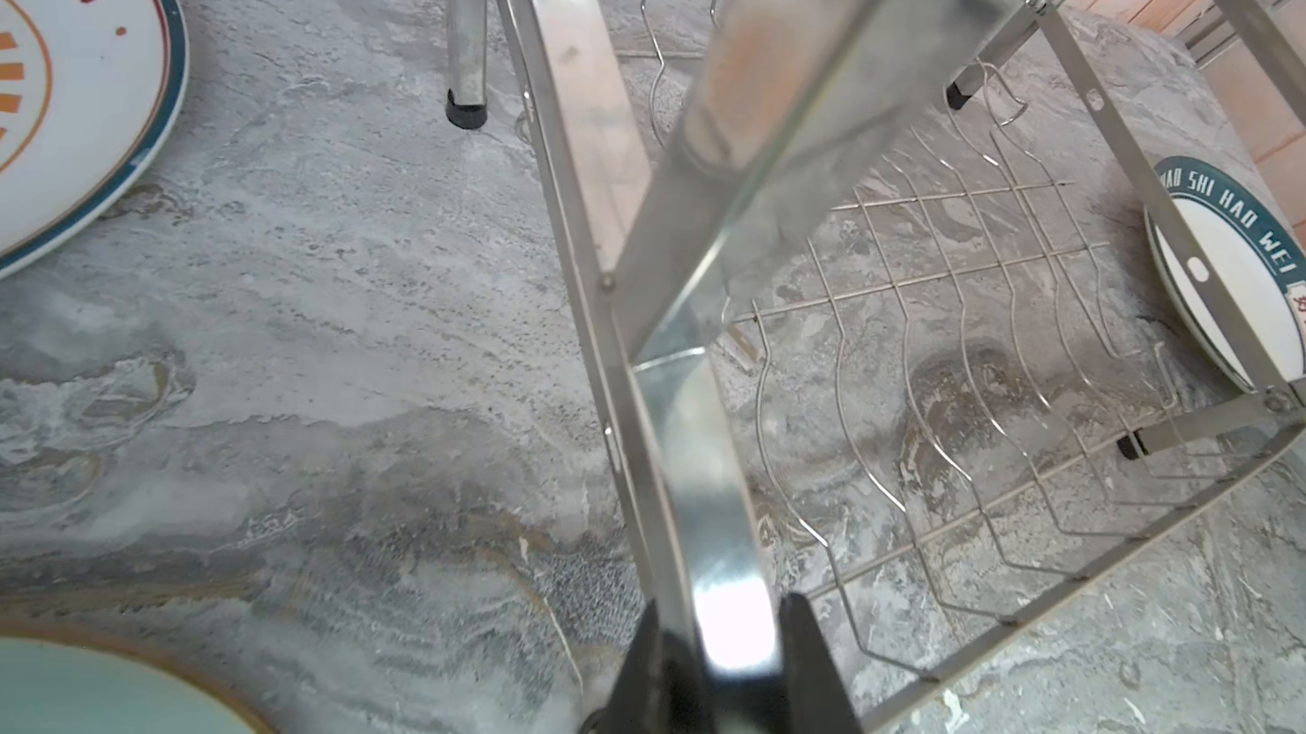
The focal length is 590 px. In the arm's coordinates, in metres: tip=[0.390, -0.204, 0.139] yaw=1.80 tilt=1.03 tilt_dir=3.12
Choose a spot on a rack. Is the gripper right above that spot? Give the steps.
Rack: pixel (928, 402)
Going straight down, the gripper lands at: (727, 636)
Offset right in the picture ≈ 0.158 m
Offset up in the picture ≈ 0.097 m
Picture right, in the arm's axes = (cos(yaw), sin(yaw)) = (cos(1.80), sin(1.80)) = (-0.227, 0.974)
Picture up, in the arm's axes = (-sin(yaw), cos(yaw)) = (-0.974, -0.227)
Move = offset right × picture right + offset up × picture up = 0.158 × (-0.227, 0.974) + 0.097 × (-0.974, -0.227) = (-0.130, 0.132) m
Target = tip + move = (0.390, -0.204) + (-0.130, 0.132) = (0.260, -0.072) m
Length of the move = √((-0.130)² + 0.132²) = 0.185 m
Lined up (within 0.02 m)? 0.185 ≥ 0.02, so no
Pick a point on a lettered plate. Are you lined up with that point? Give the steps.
Lettered plate: pixel (40, 9)
Going straight down, the gripper lands at: (727, 636)
Offset right in the picture ≈ -0.206 m
Offset up in the picture ≈ 0.179 m
Picture right, in the arm's axes = (cos(yaw), sin(yaw)) = (cos(1.80), sin(1.80)) = (-0.227, 0.974)
Picture up, in the arm's axes = (-sin(yaw), cos(yaw)) = (-0.974, -0.227)
Move = offset right × picture right + offset up × picture up = -0.206 × (-0.227, 0.974) + 0.179 × (-0.974, -0.227) = (-0.128, -0.241) m
Target = tip + move = (0.390, -0.204) + (-0.128, -0.241) = (0.262, -0.445) m
Length of the move = √((-0.128)² + (-0.241)²) = 0.273 m
Lined up (within 0.02 m)? 0.273 ≥ 0.02, so no
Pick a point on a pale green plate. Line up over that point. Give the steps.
Pale green plate: pixel (40, 722)
Going straight down, the gripper lands at: (727, 636)
Offset right in the picture ≈ -0.123 m
Offset up in the picture ≈ -0.013 m
Picture right, in the arm's axes = (cos(yaw), sin(yaw)) = (cos(1.80), sin(1.80)) = (-0.227, 0.974)
Picture up, in the arm's axes = (-sin(yaw), cos(yaw)) = (-0.974, -0.227)
Move = offset right × picture right + offset up × picture up = -0.123 × (-0.227, 0.974) + (-0.013) × (-0.974, -0.227) = (0.041, -0.117) m
Target = tip + move = (0.390, -0.204) + (0.041, -0.117) = (0.431, -0.321) m
Length of the move = √(0.041² + (-0.117)²) = 0.124 m
Already lined up (within 0.02 m)? 0.124 ≥ 0.02, so no
